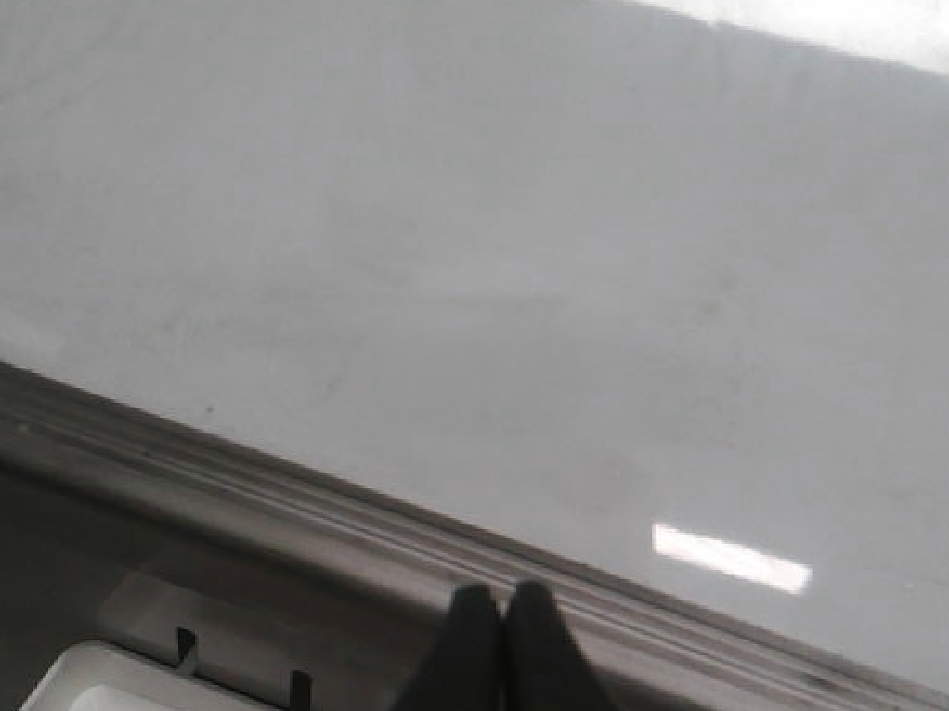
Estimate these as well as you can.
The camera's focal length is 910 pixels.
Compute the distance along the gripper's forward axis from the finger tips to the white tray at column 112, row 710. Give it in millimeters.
153 millimeters ahead.

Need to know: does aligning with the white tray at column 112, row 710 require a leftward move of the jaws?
Yes.

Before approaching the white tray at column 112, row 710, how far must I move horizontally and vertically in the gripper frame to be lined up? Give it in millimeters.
It's 130 millimeters left and 132 millimeters down.

